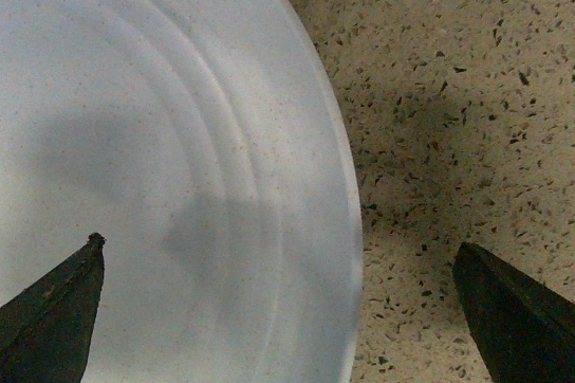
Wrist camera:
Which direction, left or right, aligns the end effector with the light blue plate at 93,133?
left

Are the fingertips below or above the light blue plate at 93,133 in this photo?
below

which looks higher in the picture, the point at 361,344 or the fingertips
the fingertips

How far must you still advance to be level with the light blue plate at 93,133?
0.031 metres

